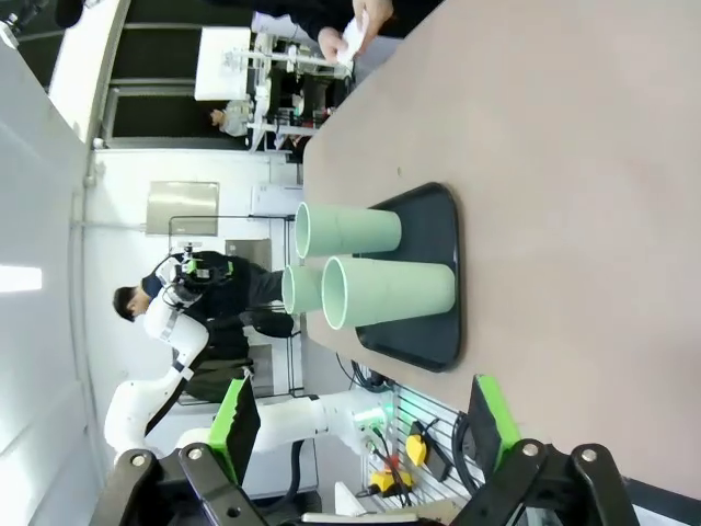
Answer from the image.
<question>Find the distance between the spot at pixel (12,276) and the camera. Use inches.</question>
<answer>It's 79.3 in away.</answer>
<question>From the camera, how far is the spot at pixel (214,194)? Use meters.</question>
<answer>The camera is 4.046 m from the spot at pixel (214,194).</answer>
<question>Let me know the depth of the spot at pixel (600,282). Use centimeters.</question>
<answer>Roughly 30.3 cm from the viewpoint.</answer>
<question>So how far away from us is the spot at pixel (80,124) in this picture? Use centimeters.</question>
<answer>I'd say 317.5 cm.</answer>
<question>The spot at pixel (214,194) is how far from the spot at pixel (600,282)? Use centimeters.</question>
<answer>About 420.5 cm.</answer>
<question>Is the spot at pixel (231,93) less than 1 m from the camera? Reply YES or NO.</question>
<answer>NO.</answer>
